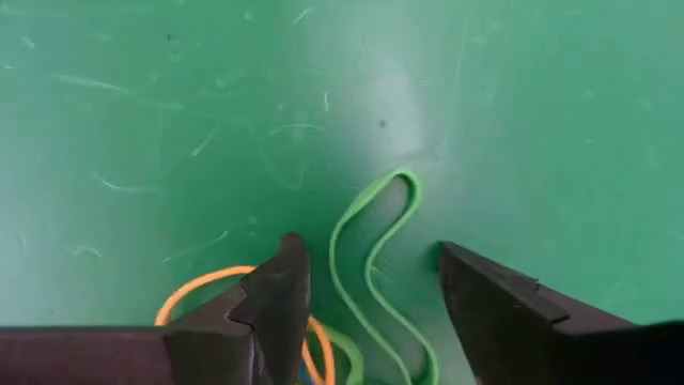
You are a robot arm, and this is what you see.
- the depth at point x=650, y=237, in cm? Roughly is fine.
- 11 centimeters
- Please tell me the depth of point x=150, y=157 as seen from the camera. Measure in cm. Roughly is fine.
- 10 centimeters
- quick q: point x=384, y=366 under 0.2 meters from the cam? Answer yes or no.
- Yes
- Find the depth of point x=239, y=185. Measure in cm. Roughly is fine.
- 11 centimeters
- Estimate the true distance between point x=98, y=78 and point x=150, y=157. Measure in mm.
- 28 millimeters
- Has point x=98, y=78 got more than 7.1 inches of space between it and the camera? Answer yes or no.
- No
